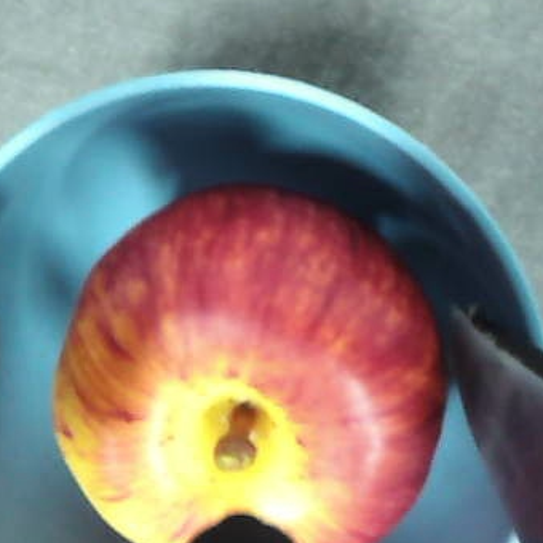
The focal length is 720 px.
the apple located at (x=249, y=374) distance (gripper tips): 0.6 in
